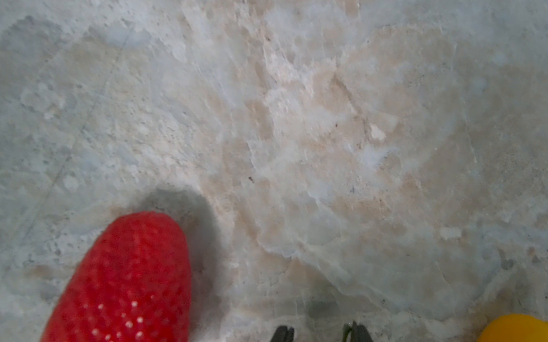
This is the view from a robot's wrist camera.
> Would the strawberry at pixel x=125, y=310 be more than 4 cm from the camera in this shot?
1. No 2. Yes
2. Yes
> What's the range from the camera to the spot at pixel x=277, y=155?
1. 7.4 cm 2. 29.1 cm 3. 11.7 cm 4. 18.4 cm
3. 11.7 cm
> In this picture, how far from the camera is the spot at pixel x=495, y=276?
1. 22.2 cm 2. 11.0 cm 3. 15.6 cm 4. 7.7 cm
2. 11.0 cm
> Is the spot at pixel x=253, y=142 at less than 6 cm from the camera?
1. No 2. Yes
1. No
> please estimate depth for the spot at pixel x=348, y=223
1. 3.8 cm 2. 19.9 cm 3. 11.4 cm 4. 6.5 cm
3. 11.4 cm
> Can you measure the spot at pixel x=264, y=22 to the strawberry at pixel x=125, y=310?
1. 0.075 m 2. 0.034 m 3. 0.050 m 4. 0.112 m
4. 0.112 m
